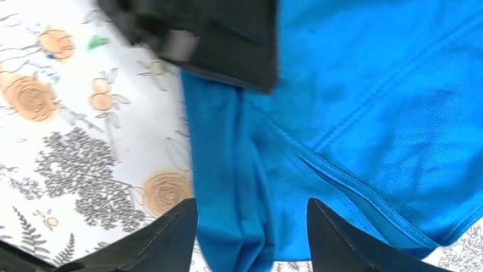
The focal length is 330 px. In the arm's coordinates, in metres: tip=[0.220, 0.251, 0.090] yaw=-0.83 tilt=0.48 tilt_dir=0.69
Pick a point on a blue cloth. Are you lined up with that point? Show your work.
Blue cloth: at (392, 121)
Spot straight below the gripper: (249, 160)
Offset right in the image ≈ 0.092 m
Offset up in the image ≈ 0.019 m
Image right, in the arm's axes = (cos(yaw), sin(yaw)) = (cos(-0.83), sin(-0.83)) = (0.675, -0.738)
Image up, in the arm's axes = (-sin(yaw), cos(yaw)) = (0.738, 0.675)
Move = offset right · image right + offset up · image up = 0.092 · (0.675, -0.738) + 0.019 · (0.738, 0.675) = (0.076, -0.055) m
Goal = tip + move = (0.220, 0.251) + (0.076, -0.055) = (0.296, 0.196) m
Length of the move = √(0.076² + (-0.055)²) = 0.094 m
Lined up (within 0.02 m)? 0.094 ≥ 0.02, so no
